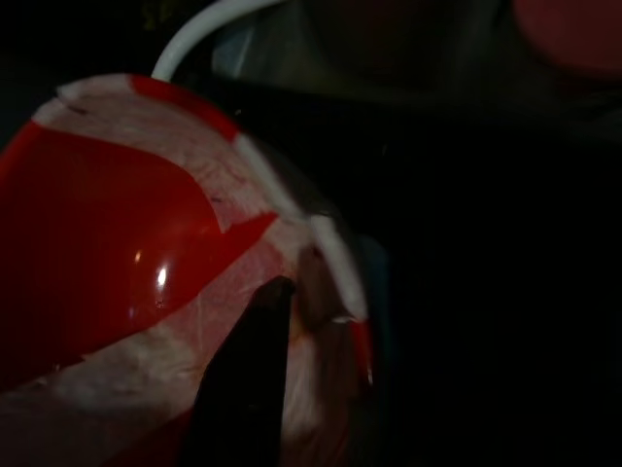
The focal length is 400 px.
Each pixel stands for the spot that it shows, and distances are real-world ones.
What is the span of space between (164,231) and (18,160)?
53 millimetres

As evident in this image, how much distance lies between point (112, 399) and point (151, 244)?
0.060 m

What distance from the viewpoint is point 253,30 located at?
0.230m

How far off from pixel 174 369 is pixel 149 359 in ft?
0.037

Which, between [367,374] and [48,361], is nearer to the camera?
[367,374]

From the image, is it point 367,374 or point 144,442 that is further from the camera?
point 144,442

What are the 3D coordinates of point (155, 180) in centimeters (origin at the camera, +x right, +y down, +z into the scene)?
(-6.0, -2.1, 15.0)

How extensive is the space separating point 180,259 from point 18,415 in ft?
0.262

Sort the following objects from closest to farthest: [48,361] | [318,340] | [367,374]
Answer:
[367,374] < [318,340] < [48,361]

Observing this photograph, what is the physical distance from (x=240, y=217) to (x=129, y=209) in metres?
0.045

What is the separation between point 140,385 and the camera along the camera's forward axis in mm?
154

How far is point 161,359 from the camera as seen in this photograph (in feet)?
0.518

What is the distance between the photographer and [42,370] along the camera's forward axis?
0.151m

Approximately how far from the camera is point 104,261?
0.159 metres

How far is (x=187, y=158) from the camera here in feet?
0.459

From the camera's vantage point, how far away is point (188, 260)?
0.160 m

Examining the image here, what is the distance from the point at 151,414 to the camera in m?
0.149

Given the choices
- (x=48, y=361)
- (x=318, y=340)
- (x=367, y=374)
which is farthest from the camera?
(x=48, y=361)

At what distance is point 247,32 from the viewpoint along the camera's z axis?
9.06 inches

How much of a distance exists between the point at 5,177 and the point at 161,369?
0.288 feet

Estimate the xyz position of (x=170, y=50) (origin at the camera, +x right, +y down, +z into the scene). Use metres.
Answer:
(-0.081, -0.104, 0.221)

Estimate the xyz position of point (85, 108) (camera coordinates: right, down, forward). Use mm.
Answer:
(-64, -35, 109)
